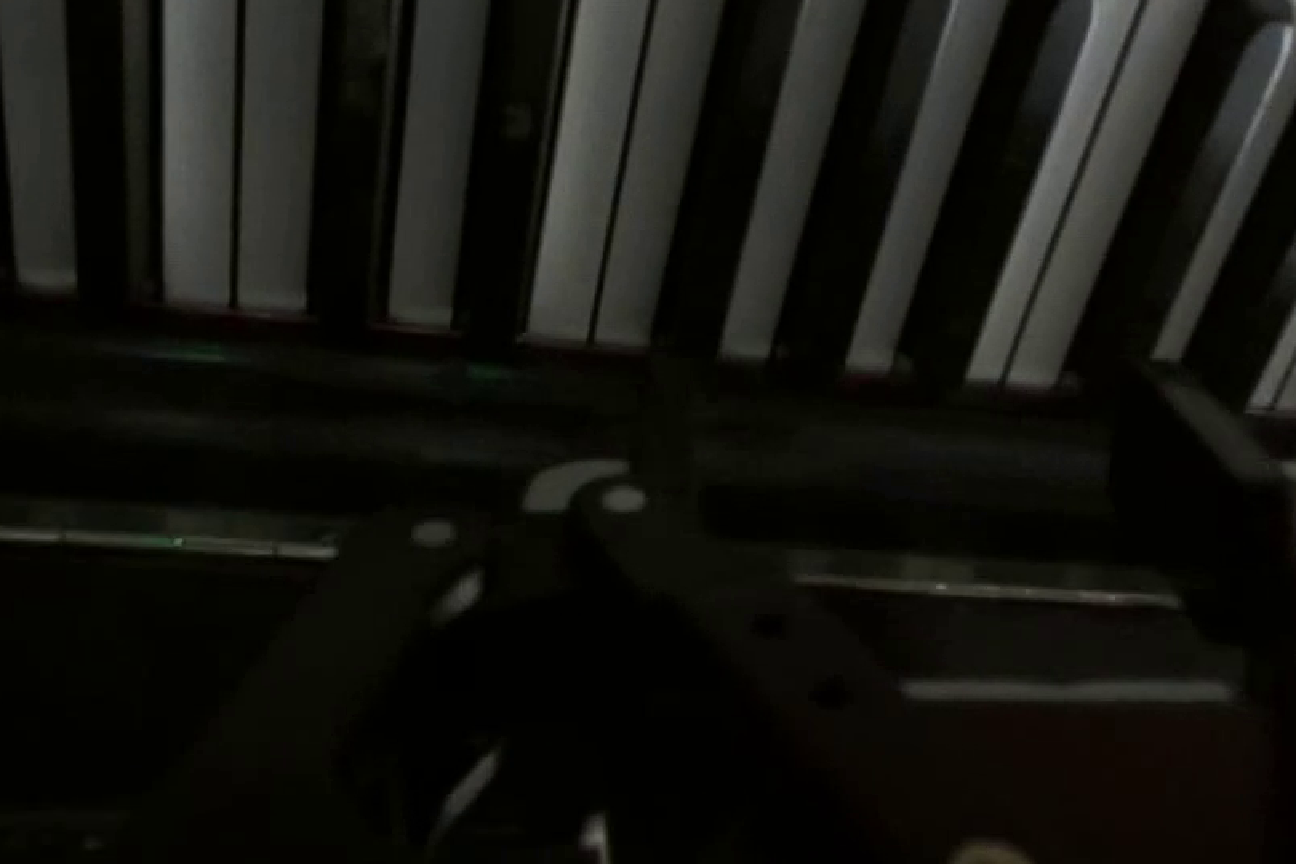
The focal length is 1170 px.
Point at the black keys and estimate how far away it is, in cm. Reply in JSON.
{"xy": [375, 45], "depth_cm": 19.9}
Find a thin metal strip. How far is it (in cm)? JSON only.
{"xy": [7, 533], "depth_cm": 19.1}
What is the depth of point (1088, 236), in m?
0.246
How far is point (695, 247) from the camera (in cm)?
22.8
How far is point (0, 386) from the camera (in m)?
0.208
